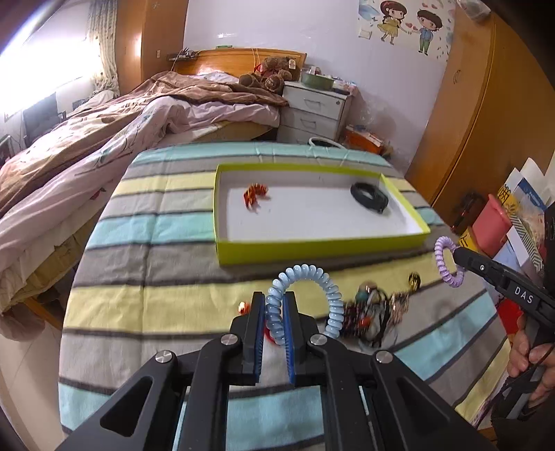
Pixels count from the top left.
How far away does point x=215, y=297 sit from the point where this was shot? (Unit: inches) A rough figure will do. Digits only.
7

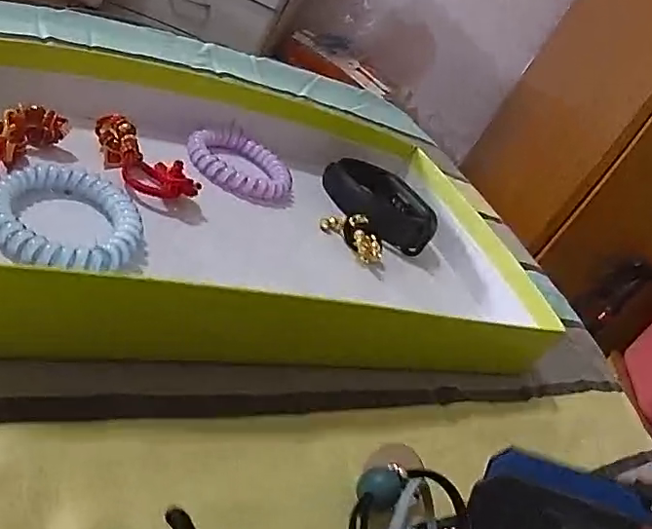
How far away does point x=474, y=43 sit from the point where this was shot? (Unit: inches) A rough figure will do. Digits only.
64

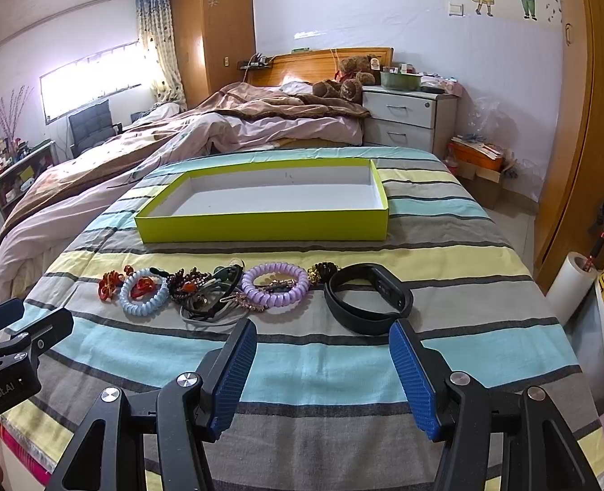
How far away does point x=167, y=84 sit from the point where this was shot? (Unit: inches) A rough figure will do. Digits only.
91

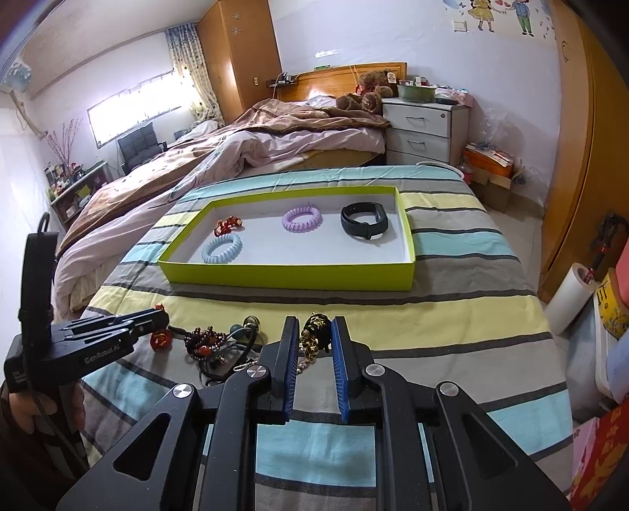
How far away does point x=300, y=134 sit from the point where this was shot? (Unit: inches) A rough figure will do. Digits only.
39

